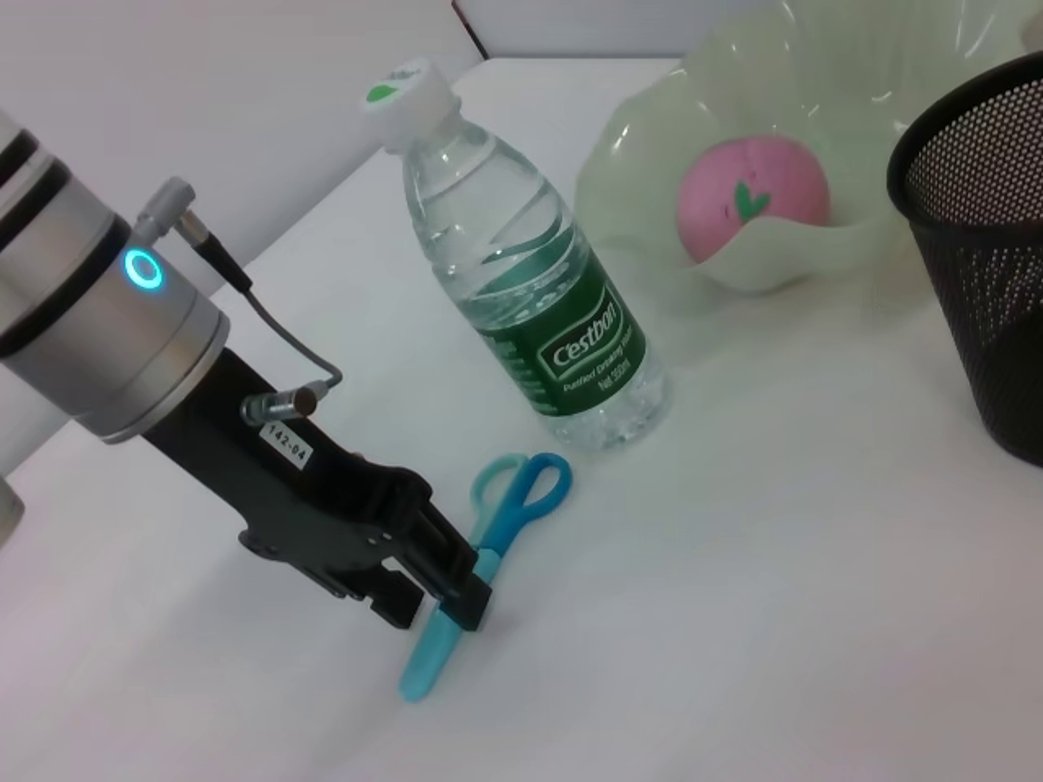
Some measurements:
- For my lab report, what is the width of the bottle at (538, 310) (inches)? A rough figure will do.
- 2 inches
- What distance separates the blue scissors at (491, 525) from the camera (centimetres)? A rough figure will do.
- 42 centimetres
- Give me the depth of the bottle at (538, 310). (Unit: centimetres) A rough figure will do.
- 37 centimetres
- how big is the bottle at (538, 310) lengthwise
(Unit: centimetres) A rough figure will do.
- 18 centimetres
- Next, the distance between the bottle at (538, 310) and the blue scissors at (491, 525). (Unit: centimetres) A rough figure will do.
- 10 centimetres
